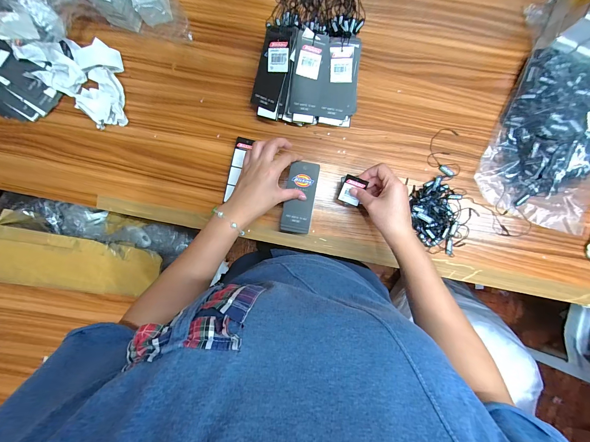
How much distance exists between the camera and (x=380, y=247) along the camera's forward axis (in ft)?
1.578

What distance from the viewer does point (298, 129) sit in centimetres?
48.3

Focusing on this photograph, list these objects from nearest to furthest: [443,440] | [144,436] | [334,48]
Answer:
1. [144,436]
2. [443,440]
3. [334,48]

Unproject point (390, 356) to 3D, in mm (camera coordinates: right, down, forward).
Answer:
(72, 101, 198)

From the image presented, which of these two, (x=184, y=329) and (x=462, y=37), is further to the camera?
(x=462, y=37)

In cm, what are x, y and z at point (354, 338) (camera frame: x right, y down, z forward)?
(4.8, 9.4, 21.0)

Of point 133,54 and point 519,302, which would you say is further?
point 519,302

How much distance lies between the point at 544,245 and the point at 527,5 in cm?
43.0

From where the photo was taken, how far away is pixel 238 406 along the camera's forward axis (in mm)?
157

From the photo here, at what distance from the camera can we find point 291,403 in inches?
6.61

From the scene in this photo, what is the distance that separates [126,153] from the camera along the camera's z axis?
0.496 metres

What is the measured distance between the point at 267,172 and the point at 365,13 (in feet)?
1.184

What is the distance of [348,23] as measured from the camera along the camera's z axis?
17.88 inches

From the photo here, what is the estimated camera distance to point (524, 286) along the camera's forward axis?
1.586 feet

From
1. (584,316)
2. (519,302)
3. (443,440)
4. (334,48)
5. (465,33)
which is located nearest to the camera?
(443,440)

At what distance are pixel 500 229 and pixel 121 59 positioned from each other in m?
0.760

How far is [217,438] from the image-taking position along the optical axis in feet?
0.462

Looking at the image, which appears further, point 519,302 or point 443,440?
point 519,302

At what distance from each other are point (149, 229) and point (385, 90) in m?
0.581

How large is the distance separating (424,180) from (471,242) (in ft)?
0.467

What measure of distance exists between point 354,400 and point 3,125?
0.720 m

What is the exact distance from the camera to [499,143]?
0.468m

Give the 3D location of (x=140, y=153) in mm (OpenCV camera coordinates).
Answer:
(-291, -127, 498)
